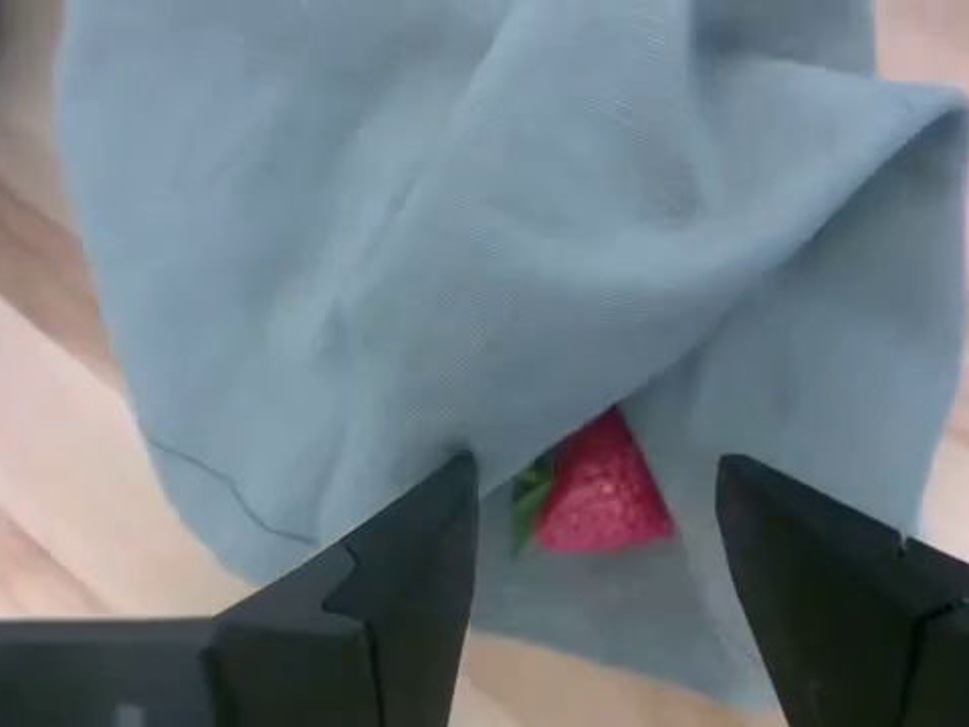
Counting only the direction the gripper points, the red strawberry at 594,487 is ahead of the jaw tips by 0.5 inches.
